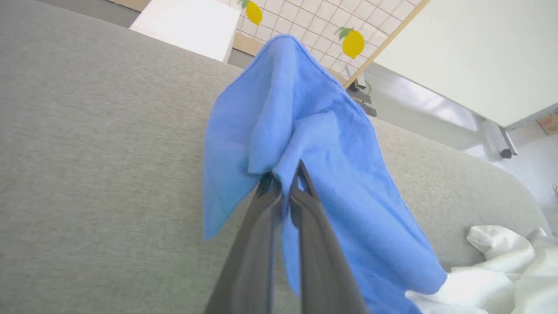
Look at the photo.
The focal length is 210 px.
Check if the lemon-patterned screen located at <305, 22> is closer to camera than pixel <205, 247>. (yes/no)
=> No.
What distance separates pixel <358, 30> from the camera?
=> 65.5 cm.
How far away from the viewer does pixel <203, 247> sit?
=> 16.0 cm.
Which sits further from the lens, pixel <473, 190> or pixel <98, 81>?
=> Pixel <473, 190>.
